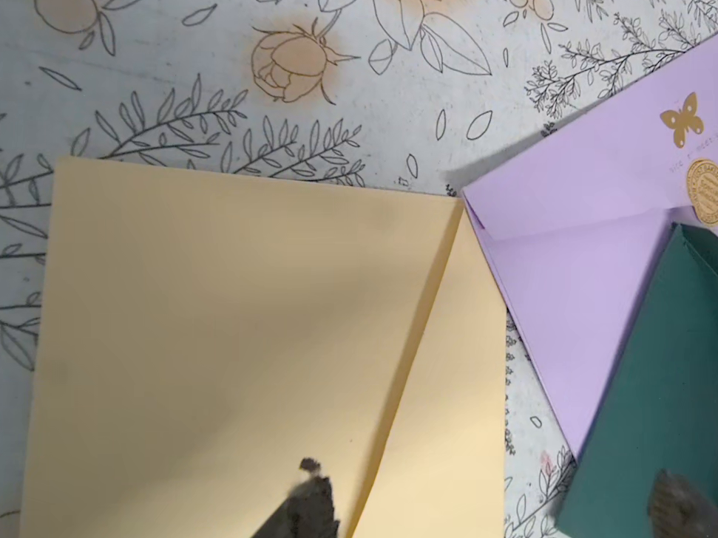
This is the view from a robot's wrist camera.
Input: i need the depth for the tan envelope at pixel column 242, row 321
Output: 12.9 cm.
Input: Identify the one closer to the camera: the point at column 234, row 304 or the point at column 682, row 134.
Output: The point at column 234, row 304.
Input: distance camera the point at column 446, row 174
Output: 14.5 cm.
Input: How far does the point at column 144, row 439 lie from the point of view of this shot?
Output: 12.4 cm.
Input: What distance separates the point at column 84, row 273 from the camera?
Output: 12.0 cm.
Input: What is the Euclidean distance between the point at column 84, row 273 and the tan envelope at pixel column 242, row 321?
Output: 3.2 cm.
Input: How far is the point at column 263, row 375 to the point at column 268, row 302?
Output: 1.6 cm.
